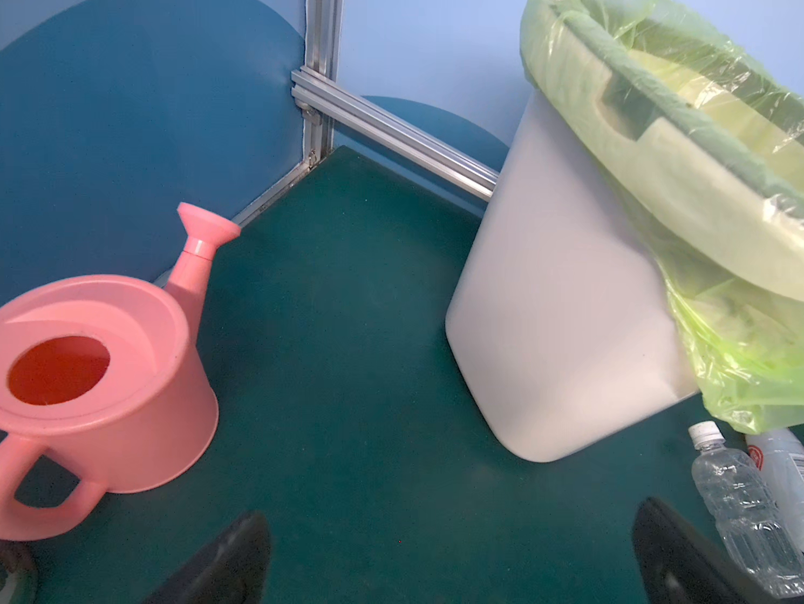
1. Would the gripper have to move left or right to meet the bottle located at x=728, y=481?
Right.
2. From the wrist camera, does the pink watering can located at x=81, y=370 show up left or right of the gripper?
Left.
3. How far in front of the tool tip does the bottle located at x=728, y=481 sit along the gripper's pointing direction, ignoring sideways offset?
19.9 cm.
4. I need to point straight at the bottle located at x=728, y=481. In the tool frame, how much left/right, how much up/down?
Right 30.1 cm, down 23.6 cm.
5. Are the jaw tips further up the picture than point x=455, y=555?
Yes.
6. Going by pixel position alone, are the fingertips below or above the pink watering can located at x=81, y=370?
Below.
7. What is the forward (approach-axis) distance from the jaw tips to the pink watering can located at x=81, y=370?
11.9 cm.
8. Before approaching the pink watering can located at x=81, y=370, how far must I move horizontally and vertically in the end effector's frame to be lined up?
Left 21.7 cm, down 4.1 cm.
